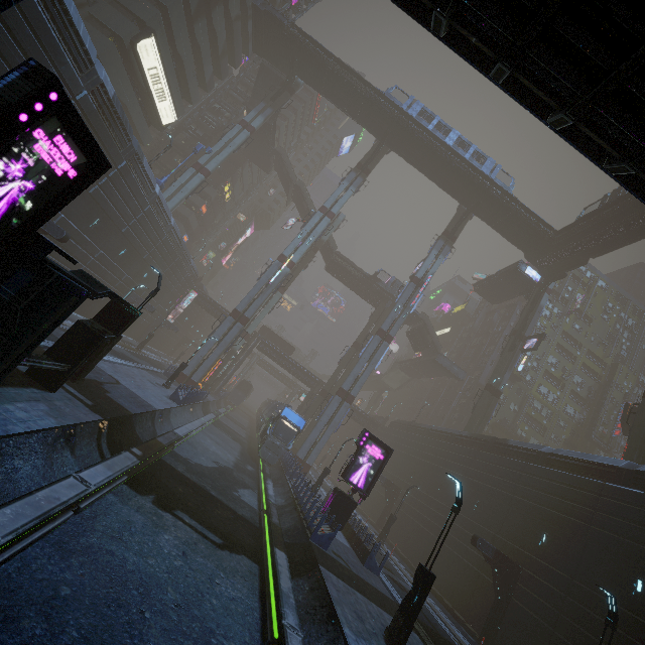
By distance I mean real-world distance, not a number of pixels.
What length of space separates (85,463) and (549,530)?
26711 mm

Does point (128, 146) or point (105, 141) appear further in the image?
point (128, 146)

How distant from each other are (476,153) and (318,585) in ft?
170

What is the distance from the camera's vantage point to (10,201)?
622 cm

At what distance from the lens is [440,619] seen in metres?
18.0

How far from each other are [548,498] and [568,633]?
24.4ft

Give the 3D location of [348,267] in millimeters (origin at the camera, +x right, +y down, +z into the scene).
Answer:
(4395, -9394, 55156)

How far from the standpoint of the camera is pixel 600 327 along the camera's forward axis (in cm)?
6197

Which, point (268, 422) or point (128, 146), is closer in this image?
point (128, 146)

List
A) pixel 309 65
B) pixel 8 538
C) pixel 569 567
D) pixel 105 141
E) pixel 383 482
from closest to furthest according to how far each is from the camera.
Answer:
1. pixel 8 538
2. pixel 569 567
3. pixel 105 141
4. pixel 383 482
5. pixel 309 65

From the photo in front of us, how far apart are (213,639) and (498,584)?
2121 cm

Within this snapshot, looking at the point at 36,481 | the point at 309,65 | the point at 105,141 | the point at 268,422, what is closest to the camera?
the point at 36,481

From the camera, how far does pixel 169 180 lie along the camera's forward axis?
51.8 meters

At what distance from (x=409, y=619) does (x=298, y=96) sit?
81.2m

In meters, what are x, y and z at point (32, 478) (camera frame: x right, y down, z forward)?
(-7.11, 3.82, 7.92)

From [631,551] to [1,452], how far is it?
26848 mm

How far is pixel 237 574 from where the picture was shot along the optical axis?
10.6m

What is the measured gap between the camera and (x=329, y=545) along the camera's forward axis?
15.3 m

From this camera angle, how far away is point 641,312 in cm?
6500

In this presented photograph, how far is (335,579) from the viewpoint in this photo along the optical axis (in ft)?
41.2

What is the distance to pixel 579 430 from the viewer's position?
56250mm

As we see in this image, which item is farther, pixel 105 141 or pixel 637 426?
pixel 637 426

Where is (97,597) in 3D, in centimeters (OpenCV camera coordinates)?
(-451, 550, 645)
